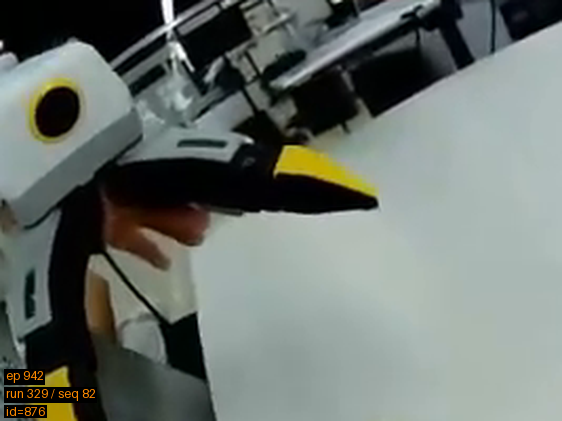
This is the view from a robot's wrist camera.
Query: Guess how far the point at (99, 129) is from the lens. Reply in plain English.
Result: Roughly 19.7 cm from the viewpoint.
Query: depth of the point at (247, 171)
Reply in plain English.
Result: The point at (247, 171) sits about 20.1 cm away.
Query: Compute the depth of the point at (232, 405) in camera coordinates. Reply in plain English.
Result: About 25.0 cm.
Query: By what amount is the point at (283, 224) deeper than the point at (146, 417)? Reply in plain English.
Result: Close to 18.8 cm.
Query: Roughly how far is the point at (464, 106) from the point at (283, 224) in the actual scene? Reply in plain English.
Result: About 22.8 cm, straight-line.
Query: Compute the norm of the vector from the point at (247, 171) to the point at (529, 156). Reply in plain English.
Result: Close to 21.3 cm.
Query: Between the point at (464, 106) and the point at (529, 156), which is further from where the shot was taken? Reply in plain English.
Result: The point at (464, 106).
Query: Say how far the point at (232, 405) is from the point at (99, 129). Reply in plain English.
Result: About 17.0 cm apart.
